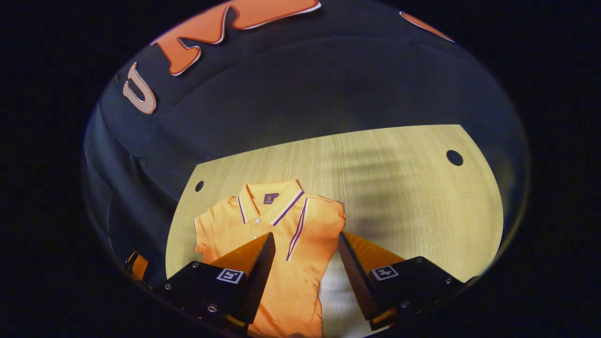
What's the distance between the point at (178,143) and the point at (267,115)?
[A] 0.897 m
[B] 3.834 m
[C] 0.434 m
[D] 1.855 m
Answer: C
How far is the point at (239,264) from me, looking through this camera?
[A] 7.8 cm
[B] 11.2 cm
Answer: A
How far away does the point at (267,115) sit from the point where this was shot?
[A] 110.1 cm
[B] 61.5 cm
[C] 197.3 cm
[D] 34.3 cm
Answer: D
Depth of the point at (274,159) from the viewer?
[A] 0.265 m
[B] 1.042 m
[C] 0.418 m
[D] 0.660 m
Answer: C
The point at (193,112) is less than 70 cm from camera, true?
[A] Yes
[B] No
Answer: A
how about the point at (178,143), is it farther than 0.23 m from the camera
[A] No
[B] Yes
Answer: B
